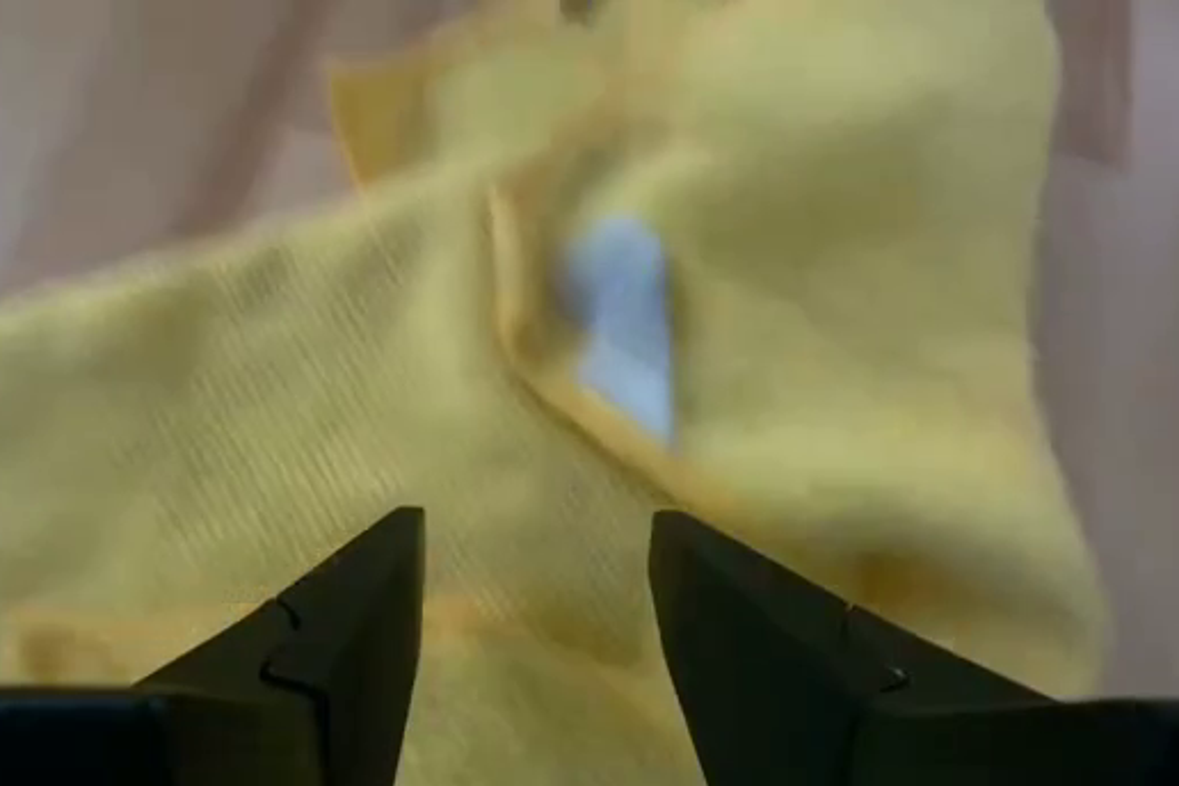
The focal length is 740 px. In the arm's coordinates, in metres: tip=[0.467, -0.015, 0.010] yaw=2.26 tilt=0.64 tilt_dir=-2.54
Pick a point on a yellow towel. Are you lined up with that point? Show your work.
Yellow towel: pixel (58, 469)
Spot straight below the gripper: (533, 563)
Offset right in the picture ≈ -0.086 m
Offset up in the picture ≈ 0.017 m
Picture right, in the arm's axes = (cos(yaw), sin(yaw)) = (cos(2.26), sin(2.26)) = (-0.636, 0.772)
Picture up, in the arm's axes = (-sin(yaw), cos(yaw)) = (-0.772, -0.636)
Move = offset right × picture right + offset up × picture up = -0.086 × (-0.636, 0.772) + 0.017 × (-0.772, -0.636) = (0.042, -0.077) m
Goal = tip + move = (0.467, -0.015) + (0.042, -0.077) = (0.509, -0.092) m
Length of the move = √(0.042² + (-0.077)²) = 0.088 m
Lined up (within 0.02 m)? 0.088 ≥ 0.02, so no
